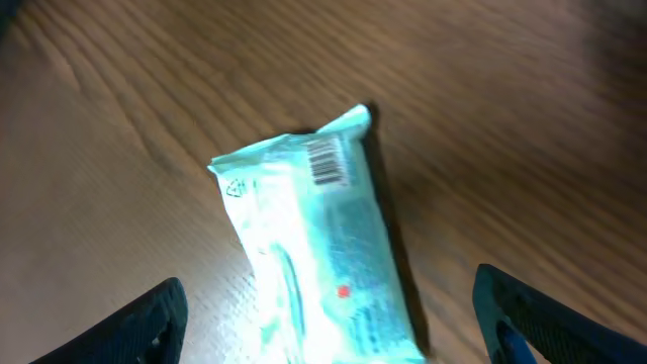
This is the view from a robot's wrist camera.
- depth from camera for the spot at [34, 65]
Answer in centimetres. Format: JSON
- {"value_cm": 22.8}
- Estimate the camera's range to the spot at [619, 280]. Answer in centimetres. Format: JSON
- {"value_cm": 13.7}
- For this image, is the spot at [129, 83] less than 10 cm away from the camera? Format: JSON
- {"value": false}
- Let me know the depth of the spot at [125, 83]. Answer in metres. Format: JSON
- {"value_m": 0.207}
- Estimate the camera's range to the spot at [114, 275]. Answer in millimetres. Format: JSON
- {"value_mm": 202}
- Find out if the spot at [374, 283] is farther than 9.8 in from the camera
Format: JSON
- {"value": false}
